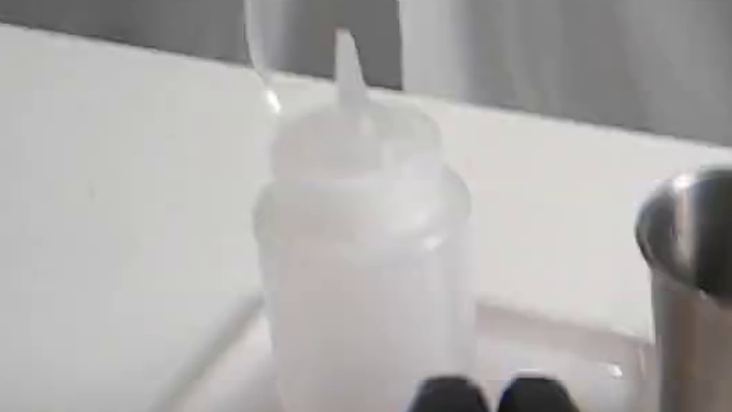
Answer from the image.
Query: If you stretched a string from the spot at pixel (564, 361) straight to the spot at pixel (269, 137), how long would it be in centimeters? No need to be exact.
Result: 26 cm
Query: If you stretched a string from the spot at pixel (18, 198) straight to the spot at pixel (3, 308), how long would it be in centimeters? No need to be exact.
Result: 10 cm
Query: If you stretched a string from the spot at pixel (191, 152) straight to the spot at pixel (27, 192), how long would it be in centimeters? No need to be exact.
Result: 9 cm
Query: Estimate depth: the spot at pixel (724, 74). In centimeters, please. No need to be exact.
Result: 99 cm
Query: How far does the camera sit from the spot at pixel (564, 361) in centimeters? No need to be exact.
Result: 55 cm
Query: Need depth of the spot at pixel (27, 192) from the camera. In centimeters, please. No need to be exact.
Result: 69 cm
Query: I'd like the distance from the camera to the spot at pixel (3, 308). In centimeters, please. No need to be exact.
Result: 61 cm
Query: Report the depth value at the spot at pixel (269, 137). In centimeters, please. No need to be exact.
Result: 74 cm
